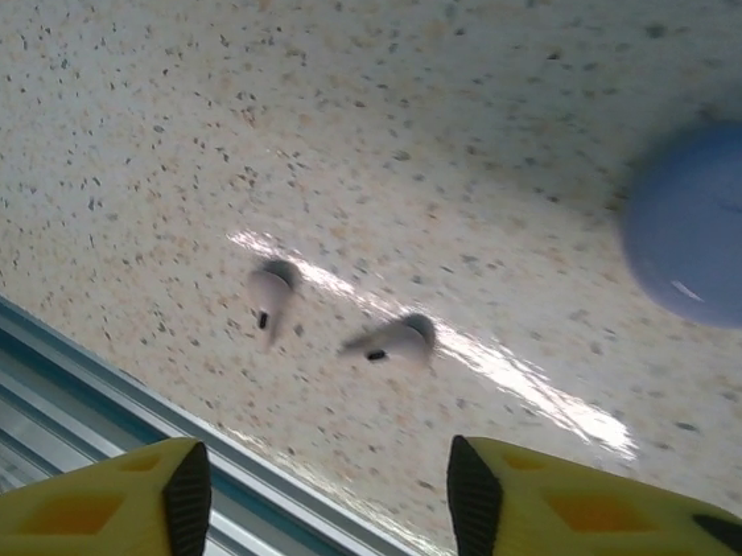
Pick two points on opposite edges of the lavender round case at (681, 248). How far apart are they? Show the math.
Real size ≈ 4.7 cm
Edges: (681, 134), (681, 316)
Size in pixels = 316 - 134 = 182 px
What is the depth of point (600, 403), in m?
0.157
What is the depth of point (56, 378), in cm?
26.3
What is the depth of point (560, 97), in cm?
13.8
